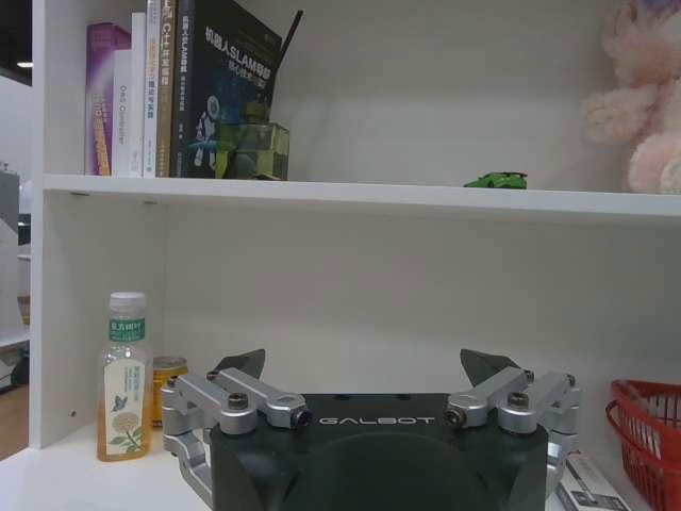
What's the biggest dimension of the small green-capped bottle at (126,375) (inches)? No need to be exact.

approximately 8 in

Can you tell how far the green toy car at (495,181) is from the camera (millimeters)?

approximately 426 mm

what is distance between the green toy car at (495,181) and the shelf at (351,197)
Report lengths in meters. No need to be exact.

approximately 0.15 m

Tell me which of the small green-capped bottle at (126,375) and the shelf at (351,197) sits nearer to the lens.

the shelf

